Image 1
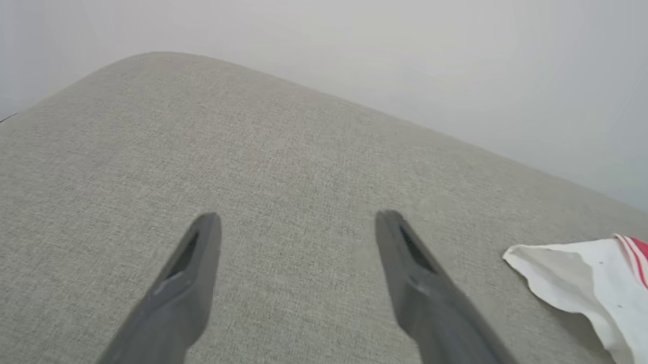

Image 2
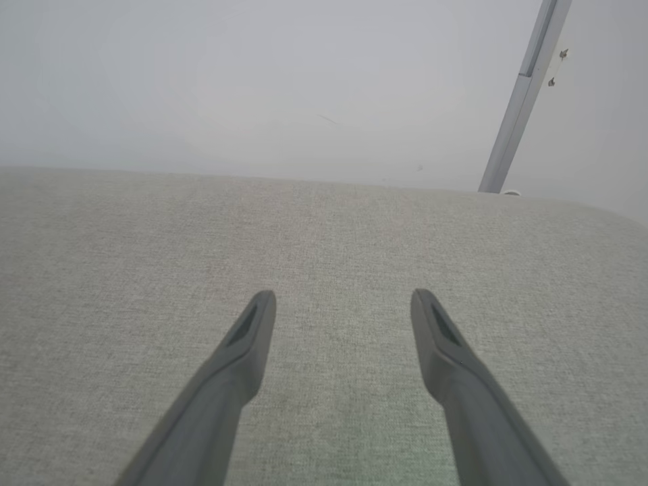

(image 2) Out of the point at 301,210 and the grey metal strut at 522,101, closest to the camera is the point at 301,210.
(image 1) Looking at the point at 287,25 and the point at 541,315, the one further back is the point at 287,25.
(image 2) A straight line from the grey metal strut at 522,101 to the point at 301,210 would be 0.417m long.
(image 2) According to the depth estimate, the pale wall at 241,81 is 0.457m from the camera.
